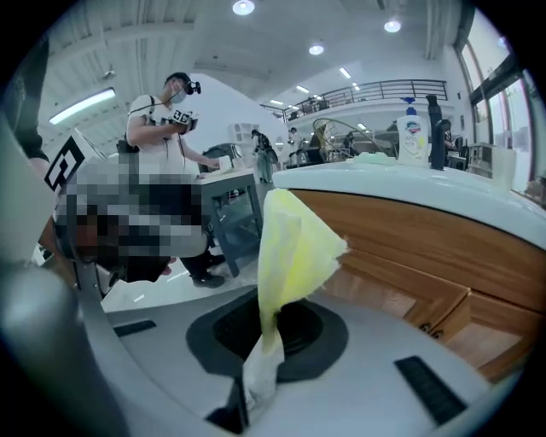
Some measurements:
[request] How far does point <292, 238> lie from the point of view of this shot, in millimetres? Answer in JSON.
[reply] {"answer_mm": 85}
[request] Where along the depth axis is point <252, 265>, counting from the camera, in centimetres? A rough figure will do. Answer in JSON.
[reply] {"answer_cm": 109}
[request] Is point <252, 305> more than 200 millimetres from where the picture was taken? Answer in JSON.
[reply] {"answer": false}
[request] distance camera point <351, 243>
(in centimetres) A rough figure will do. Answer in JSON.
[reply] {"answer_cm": 16}
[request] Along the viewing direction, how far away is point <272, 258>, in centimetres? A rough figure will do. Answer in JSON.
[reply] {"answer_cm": 9}
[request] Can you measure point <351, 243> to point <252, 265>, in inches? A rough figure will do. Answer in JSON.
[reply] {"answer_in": 41}
